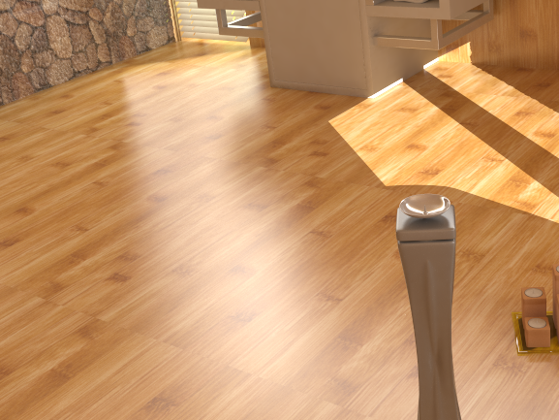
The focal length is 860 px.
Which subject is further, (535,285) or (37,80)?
(37,80)

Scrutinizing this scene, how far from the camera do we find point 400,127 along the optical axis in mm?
2785

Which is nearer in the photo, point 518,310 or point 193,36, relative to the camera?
point 518,310

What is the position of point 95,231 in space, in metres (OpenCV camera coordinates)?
(-0.50, 0.06, 2.35)

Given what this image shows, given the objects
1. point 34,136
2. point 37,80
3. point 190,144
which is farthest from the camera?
point 37,80

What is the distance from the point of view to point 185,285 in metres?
2.01

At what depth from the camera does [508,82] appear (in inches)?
121

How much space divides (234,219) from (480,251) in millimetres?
672

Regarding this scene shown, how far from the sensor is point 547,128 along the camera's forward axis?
2618 millimetres

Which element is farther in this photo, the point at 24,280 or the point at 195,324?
the point at 24,280

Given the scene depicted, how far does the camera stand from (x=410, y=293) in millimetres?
1168

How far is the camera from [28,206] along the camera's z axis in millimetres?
2574

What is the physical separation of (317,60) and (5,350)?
1.73 meters

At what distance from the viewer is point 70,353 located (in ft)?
5.97

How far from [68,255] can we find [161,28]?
2182 mm

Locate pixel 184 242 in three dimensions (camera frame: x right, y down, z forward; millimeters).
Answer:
(-243, 81, 2223)

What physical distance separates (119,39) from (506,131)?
205cm

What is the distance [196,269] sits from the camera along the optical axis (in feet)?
6.83

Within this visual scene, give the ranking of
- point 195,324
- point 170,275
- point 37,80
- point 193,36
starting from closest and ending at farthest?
1. point 195,324
2. point 170,275
3. point 37,80
4. point 193,36

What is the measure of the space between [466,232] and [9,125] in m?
1.99

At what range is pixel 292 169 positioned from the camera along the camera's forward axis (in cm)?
258

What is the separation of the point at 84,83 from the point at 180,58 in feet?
1.53

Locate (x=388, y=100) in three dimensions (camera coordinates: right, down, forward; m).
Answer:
(0.39, -0.39, 3.05)
